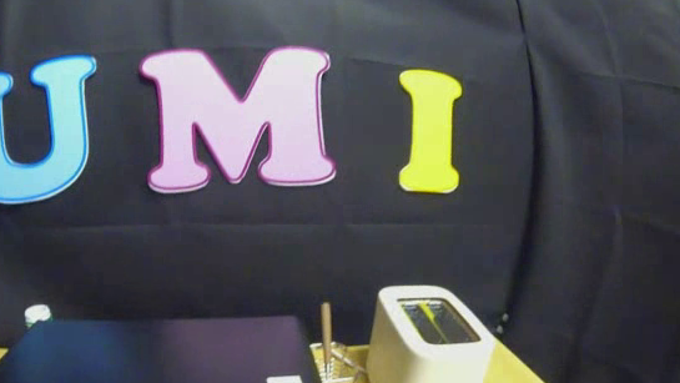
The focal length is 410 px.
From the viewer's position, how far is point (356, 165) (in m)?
0.928

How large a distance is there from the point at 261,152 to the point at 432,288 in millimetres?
487

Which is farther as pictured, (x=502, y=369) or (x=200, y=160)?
(x=200, y=160)

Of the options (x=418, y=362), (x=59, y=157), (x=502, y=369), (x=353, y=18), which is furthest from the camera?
(x=353, y=18)

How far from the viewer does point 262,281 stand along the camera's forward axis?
2.854 ft

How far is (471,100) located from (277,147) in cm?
54.2

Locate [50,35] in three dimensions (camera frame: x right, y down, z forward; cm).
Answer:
(-58.4, -44.6, 68.8)

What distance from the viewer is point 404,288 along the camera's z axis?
0.562m

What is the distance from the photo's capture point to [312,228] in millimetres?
900

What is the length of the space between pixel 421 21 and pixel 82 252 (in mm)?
1044

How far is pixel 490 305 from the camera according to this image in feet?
3.591

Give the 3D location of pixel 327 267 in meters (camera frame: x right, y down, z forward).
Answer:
(-0.026, 0.196, 0.918)

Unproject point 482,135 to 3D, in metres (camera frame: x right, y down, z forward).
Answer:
(0.386, -0.182, 1.045)

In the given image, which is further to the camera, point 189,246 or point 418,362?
point 189,246

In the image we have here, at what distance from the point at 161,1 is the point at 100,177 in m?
0.483

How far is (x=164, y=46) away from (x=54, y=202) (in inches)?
17.97

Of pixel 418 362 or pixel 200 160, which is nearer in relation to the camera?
pixel 418 362

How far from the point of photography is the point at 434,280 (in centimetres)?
101.9

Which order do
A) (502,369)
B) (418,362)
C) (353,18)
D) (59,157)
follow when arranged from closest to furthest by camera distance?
(418,362), (502,369), (59,157), (353,18)

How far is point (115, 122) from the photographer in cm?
74.9

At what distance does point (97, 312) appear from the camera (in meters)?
0.747

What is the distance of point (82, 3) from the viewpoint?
70.9cm

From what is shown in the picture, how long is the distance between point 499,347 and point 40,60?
1.140 metres
